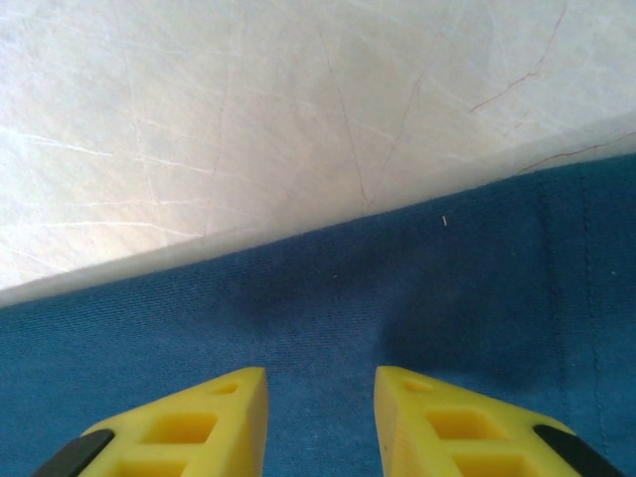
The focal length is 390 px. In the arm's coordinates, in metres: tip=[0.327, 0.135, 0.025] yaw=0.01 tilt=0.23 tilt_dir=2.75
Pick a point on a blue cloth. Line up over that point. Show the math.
Blue cloth: pixel (507, 302)
Spot straight below the gripper: (329, 352)
Offset right in the image ~ 0.040 m
Offset up in the image ~ 0.021 m
Image right, in the arm's axes = (cos(yaw), sin(yaw)) = (cos(0.01), sin(0.01)) = (1.000, 0.010)
Image up, in the arm's axes = (-sin(yaw), cos(yaw)) = (-0.010, 1.000)
Move = offset right * image right + offset up * image up = 0.040 * (1.000, 0.010) + 0.021 * (-0.010, 1.000) = (0.040, 0.021) m
Target = tip + move = (0.327, 0.135) + (0.040, 0.021) = (0.367, 0.156) m
Distance to move = sqrt(0.040**2 + 0.021**2) = 0.045 m
Lined up before moving (within 0.02 m)? 0.045 >= 0.02, so no
